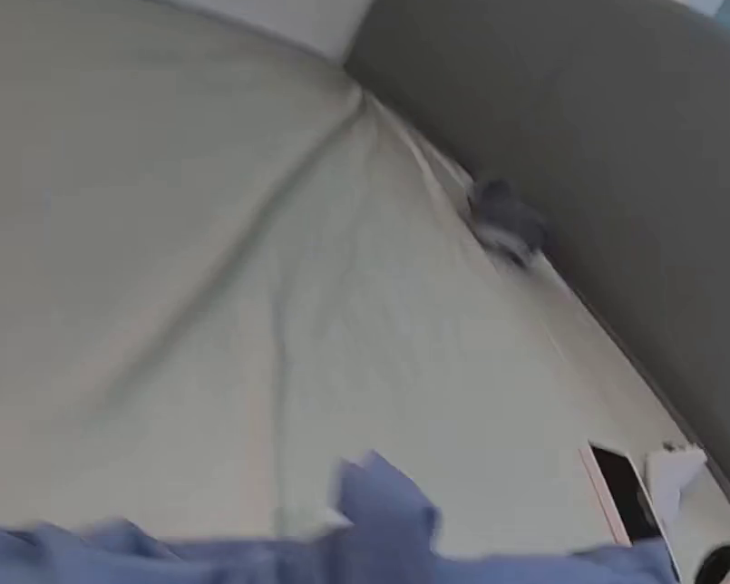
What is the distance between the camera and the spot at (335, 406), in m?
Estimated at 0.335 meters.
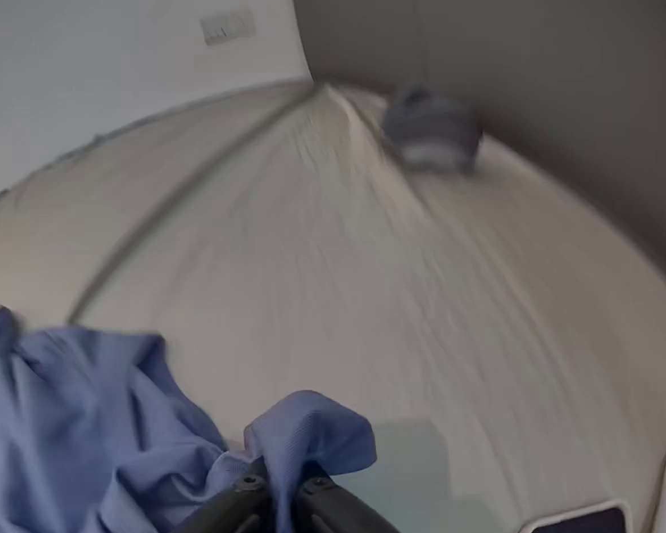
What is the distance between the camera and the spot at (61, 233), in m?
Estimated at 0.416 meters.
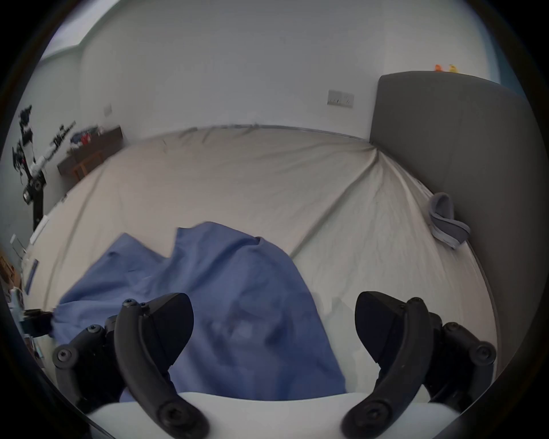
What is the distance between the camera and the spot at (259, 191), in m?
Estimated at 0.374 meters.
